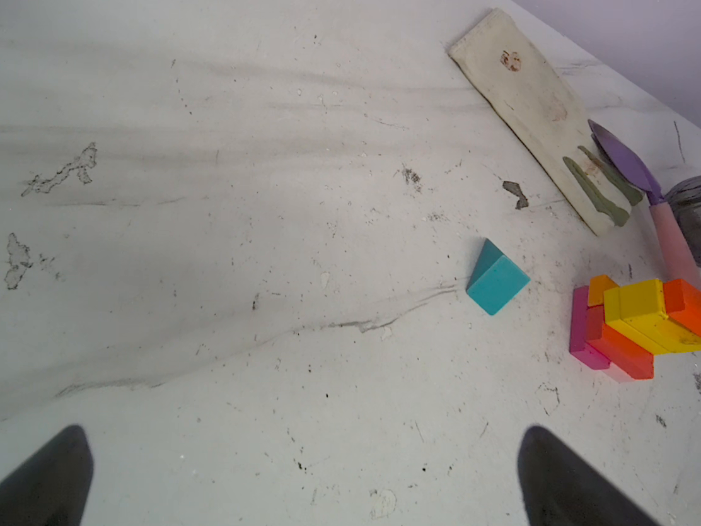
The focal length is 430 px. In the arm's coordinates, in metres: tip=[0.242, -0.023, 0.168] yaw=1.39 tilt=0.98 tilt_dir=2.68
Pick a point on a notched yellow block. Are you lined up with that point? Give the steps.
Notched yellow block: pixel (642, 298)
Spot straight below the gripper: (188, 444)
Error right in the image ≈ 0.319 m
Error up in the image ≈ 0.090 m
Image right, in the arm's axes = (cos(yaw), sin(yaw)) = (cos(1.39), sin(1.39)) = (0.180, 0.984)
Image up, in the arm's axes = (-sin(yaw), cos(yaw)) = (-0.984, 0.180)
Move = error right × image right + error up × image up = 0.319 × (0.180, 0.984) + 0.090 × (-0.984, 0.180) = (-0.031, 0.330) m
New position = tip + move = (0.242, -0.023) + (-0.031, 0.330) = (0.211, 0.307) m
Length of the move = √((-0.031)² + 0.330²) = 0.331 m
Lined up (within 0.02 m)? 0.331 ≥ 0.02, so no
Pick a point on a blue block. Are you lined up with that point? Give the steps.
Blue block: pixel (498, 280)
Spot straight below the gripper: (188, 444)
Error right in the image ≈ 0.222 m
Error up in the image ≈ 0.105 m
Image right, in the arm's axes = (cos(yaw), sin(yaw)) = (cos(1.39), sin(1.39)) = (0.180, 0.984)
Image up, in the arm's axes = (-sin(yaw), cos(yaw)) = (-0.984, 0.180)
Move = error right × image right + error up × image up = 0.222 × (0.180, 0.984) + 0.105 × (-0.984, 0.180) = (-0.063, 0.237) m
New position = tip + move = (0.242, -0.023) + (-0.063, 0.237) = (0.179, 0.214) m
Length of the move = √((-0.063)² + 0.237²) = 0.245 m
Lined up (within 0.02 m)? 0.245 ≥ 0.02, so no
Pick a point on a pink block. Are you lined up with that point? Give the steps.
Pink block: pixel (582, 350)
Spot straight below the gripper: (188, 444)
Error right in the image ≈ 0.309 m
Error up in the image ≈ 0.061 m
Image right, in the arm's axes = (cos(yaw), sin(yaw)) = (cos(1.39), sin(1.39)) = (0.180, 0.984)
Image up, in the arm's axes = (-sin(yaw), cos(yaw)) = (-0.984, 0.180)
Move = error right × image right + error up × image up = 0.309 × (0.180, 0.984) + 0.061 × (-0.984, 0.180) = (-0.004, 0.315) m
New position = tip + move = (0.242, -0.023) + (-0.004, 0.315) = (0.238, 0.292) m
Length of the move = √((-0.004)² + 0.315²) = 0.315 m
Lined up (within 0.02 m)? 0.315 ≥ 0.02, so no
